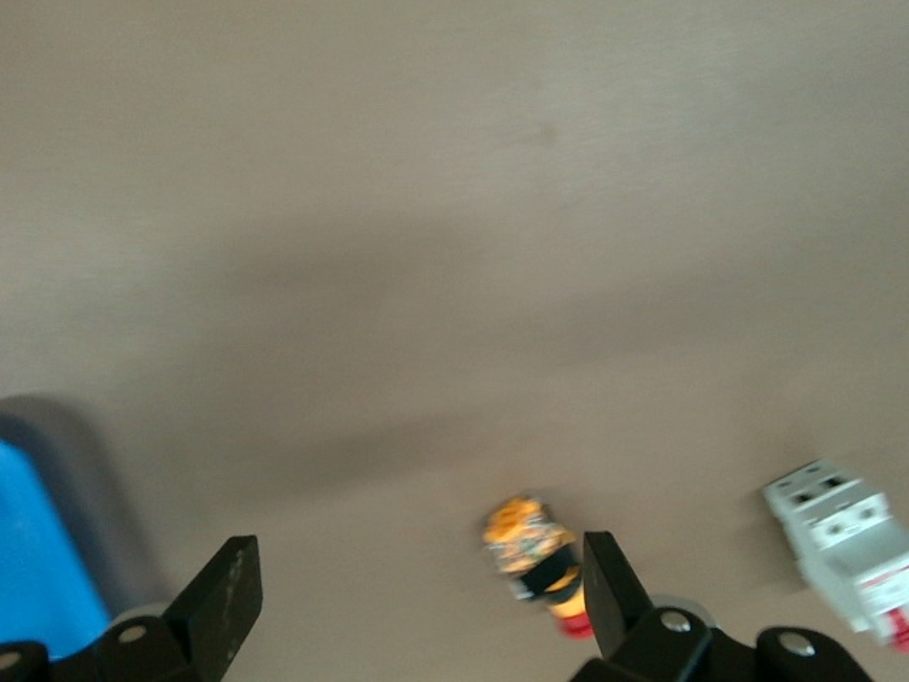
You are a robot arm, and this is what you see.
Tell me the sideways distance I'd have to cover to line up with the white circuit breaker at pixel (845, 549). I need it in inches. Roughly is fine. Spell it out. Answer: Eight inches to the right
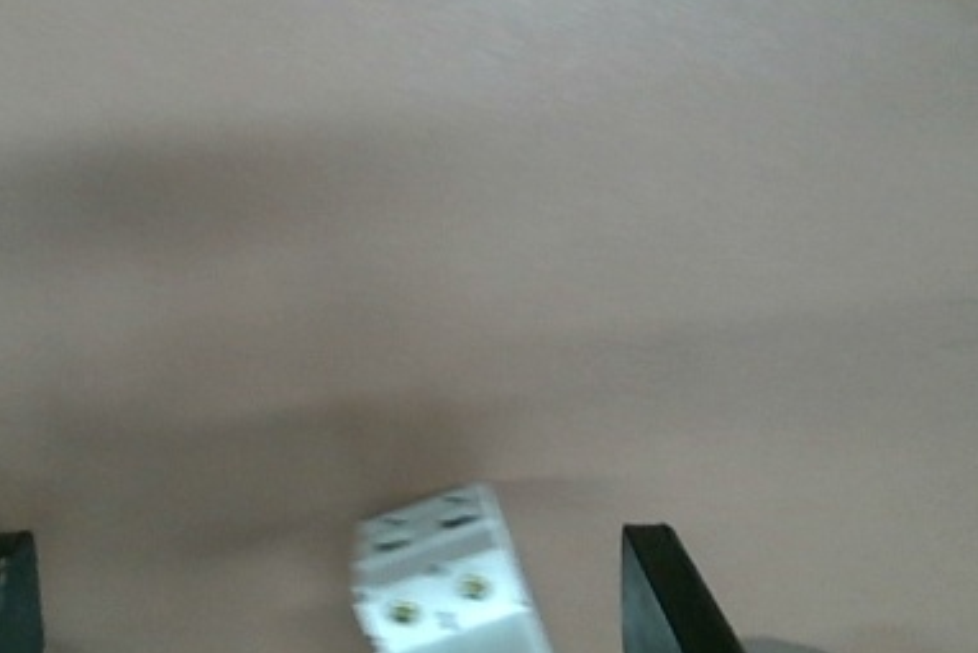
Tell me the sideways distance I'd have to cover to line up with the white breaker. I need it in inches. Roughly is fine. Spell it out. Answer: One inch to the right
